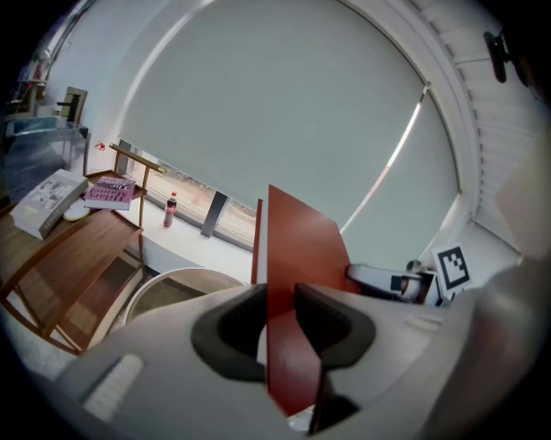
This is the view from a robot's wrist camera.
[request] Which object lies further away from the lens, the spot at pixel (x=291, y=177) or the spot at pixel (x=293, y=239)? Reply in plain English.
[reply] Depth comparison of the spot at pixel (x=291, y=177) and the spot at pixel (x=293, y=239): the farther is the spot at pixel (x=291, y=177).
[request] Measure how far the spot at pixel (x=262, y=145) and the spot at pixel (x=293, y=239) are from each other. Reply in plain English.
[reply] The spot at pixel (x=293, y=239) lies at a distance from the spot at pixel (x=262, y=145) of about 633 mm.
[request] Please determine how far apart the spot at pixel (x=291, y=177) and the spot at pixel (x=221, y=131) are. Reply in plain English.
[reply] The segment joining the spot at pixel (x=291, y=177) and the spot at pixel (x=221, y=131) has a length of 446 mm.
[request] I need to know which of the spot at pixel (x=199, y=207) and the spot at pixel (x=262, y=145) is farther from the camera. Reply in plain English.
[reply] Comparing how far the spot at pixel (x=199, y=207) and the spot at pixel (x=262, y=145) are from the camera, the farther is the spot at pixel (x=199, y=207).
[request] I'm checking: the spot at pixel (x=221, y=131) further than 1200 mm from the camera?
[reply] Nope.
